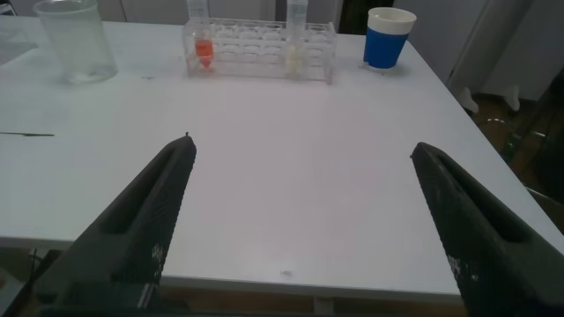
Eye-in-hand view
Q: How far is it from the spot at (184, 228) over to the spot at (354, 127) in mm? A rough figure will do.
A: 250 millimetres.
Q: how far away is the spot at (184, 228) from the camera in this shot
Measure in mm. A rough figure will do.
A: 259 millimetres.
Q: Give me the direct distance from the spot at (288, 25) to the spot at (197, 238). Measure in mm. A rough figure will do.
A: 346 millimetres.
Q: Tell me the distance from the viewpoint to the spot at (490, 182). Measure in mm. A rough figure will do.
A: 315 millimetres.
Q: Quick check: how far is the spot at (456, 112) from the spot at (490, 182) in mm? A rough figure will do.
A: 148 millimetres.
